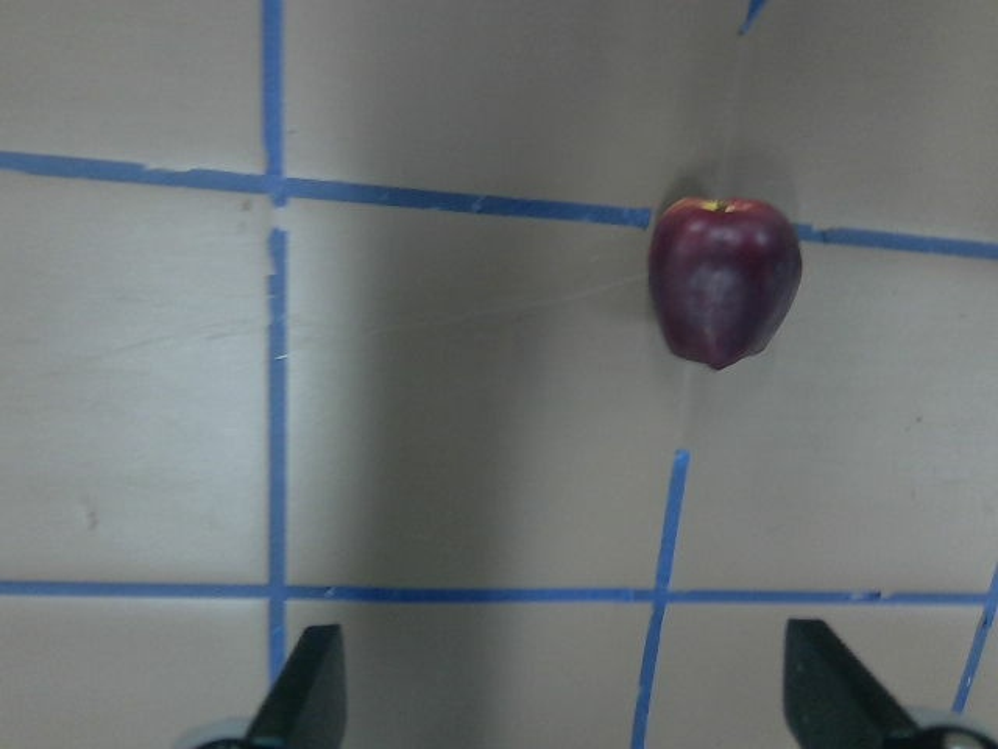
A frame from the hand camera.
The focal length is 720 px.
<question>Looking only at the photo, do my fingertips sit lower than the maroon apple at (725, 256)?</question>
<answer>yes</answer>
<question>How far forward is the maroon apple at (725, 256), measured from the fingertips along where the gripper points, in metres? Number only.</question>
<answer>0.198</answer>
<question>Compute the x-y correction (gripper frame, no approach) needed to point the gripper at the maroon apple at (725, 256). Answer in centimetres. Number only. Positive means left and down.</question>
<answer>[-9.3, -9.4]</answer>
